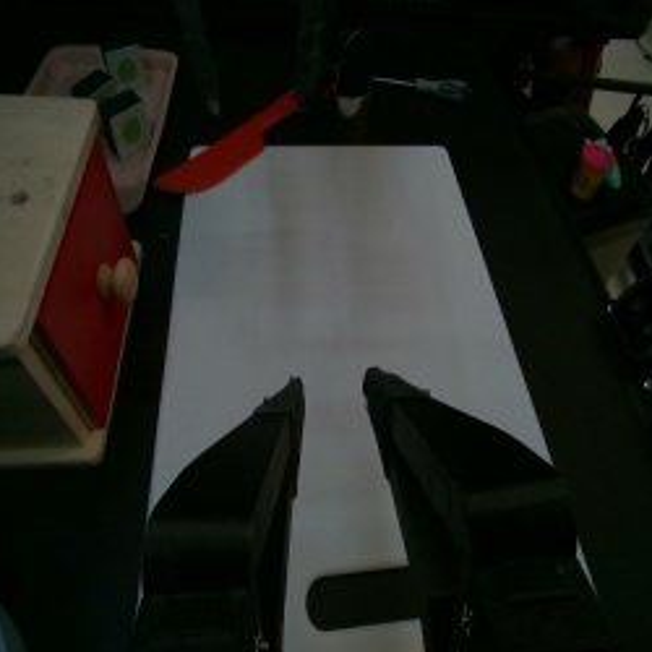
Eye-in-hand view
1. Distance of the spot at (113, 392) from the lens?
28.2 cm.
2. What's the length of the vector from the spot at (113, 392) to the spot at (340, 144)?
29.6 cm.
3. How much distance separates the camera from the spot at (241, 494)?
7.7 cm.
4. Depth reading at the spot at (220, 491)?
7.8 cm.
